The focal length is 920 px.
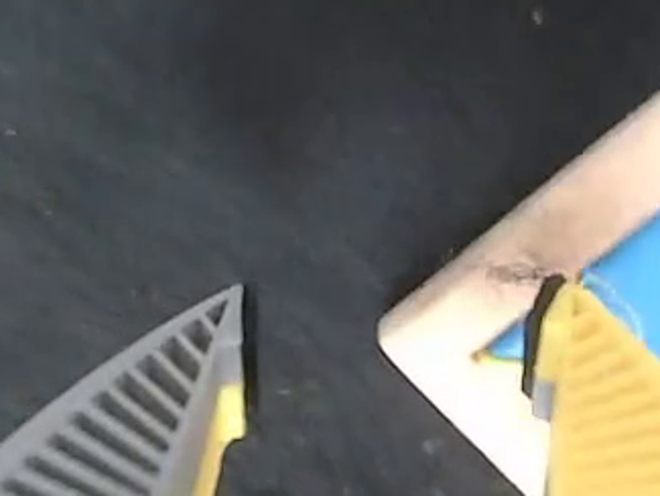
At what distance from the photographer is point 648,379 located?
107 mm

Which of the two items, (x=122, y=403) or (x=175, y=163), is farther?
(x=175, y=163)

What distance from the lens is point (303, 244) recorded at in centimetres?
13.9

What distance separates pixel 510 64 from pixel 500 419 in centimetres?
5.6

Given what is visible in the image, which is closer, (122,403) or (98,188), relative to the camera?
(122,403)

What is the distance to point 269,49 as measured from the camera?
128mm

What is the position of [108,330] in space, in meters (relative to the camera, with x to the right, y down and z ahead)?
(-0.036, 0.013, 0.150)

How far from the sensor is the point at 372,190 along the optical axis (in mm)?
135

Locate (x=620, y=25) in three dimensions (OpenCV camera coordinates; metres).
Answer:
(0.039, -0.030, 0.125)

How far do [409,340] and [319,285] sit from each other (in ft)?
0.05

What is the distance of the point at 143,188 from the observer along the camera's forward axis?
0.14 m

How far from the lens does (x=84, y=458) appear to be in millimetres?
95

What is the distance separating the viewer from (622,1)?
4.88 inches

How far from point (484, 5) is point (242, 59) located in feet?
0.11

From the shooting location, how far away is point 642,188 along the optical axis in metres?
0.13

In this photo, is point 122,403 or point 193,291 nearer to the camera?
point 122,403

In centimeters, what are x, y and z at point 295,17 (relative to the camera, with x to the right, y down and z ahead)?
(-0.5, -3.2, 12.6)

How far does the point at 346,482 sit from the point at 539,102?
0.07 m

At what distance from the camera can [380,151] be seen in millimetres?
133

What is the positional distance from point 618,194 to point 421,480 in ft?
0.19
